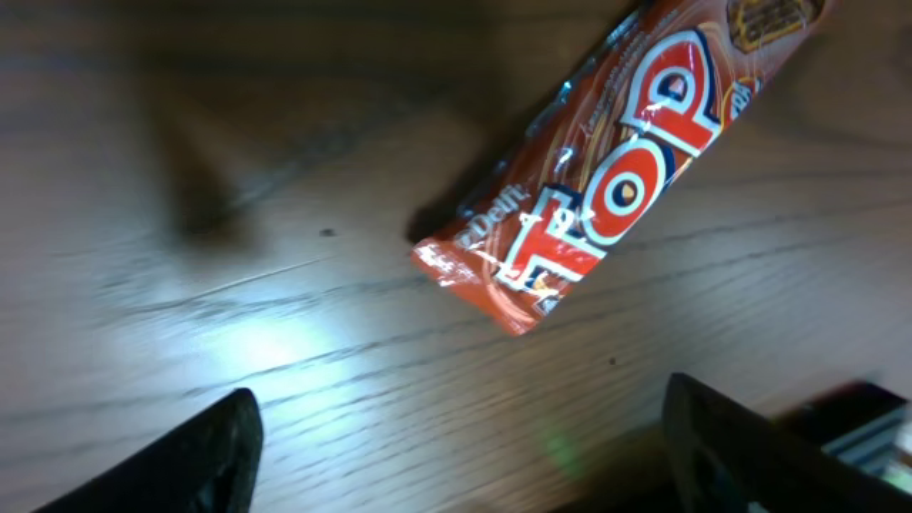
Q1. From the wrist camera view, is the red snack bar wrapper @ <679, 70> on the gripper's left side? Answer in JSON.
A1. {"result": false}

Q2. From the tips of the fingers, how far forward along the approach axis is the red snack bar wrapper @ <679, 70>? [mm] Answer in JSON.
A2. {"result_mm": 75}

